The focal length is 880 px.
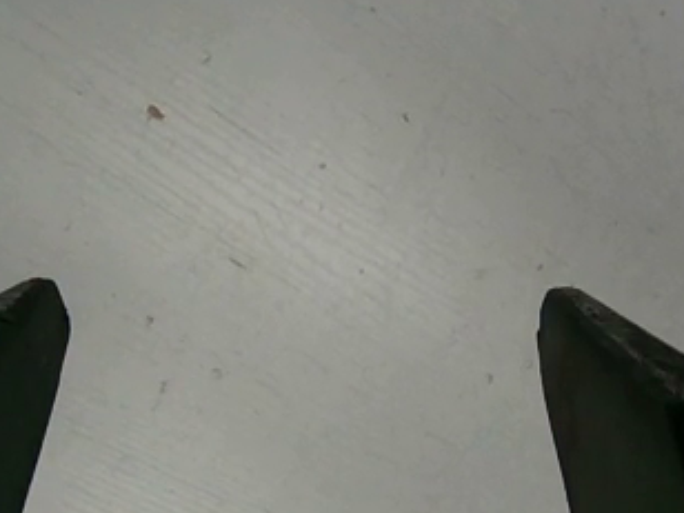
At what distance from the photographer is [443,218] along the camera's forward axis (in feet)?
1.244

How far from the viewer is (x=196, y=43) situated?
13.19 inches

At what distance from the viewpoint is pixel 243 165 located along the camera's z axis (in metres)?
0.346

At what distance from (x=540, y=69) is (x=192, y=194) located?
6.62 inches

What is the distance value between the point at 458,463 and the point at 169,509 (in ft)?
0.419

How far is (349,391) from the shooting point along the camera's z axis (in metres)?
0.370

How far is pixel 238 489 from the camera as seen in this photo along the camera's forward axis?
1.168ft

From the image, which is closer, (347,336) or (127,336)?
(127,336)

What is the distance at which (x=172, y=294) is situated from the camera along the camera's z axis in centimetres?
34.0

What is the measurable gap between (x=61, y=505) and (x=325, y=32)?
0.212m

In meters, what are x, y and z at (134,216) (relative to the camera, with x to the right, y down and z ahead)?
(-0.079, -0.015, 0.332)

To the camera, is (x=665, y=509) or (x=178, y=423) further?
(x=178, y=423)

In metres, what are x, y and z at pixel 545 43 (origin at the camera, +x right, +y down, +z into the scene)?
(0.092, -0.097, 0.391)

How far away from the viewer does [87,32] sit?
0.320 meters

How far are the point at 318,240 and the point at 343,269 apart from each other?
16 millimetres

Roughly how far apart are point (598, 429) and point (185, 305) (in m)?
0.243

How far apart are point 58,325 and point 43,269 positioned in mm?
178

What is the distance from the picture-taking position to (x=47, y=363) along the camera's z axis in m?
0.148

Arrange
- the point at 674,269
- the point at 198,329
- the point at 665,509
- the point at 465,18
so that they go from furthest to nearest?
1. the point at 674,269
2. the point at 465,18
3. the point at 198,329
4. the point at 665,509

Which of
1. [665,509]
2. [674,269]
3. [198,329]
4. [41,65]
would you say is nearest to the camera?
[665,509]

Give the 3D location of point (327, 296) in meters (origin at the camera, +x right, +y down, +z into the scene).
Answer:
(-0.006, 0.016, 0.363)

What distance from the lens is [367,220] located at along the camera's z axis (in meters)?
0.367

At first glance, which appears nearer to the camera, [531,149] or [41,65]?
[41,65]
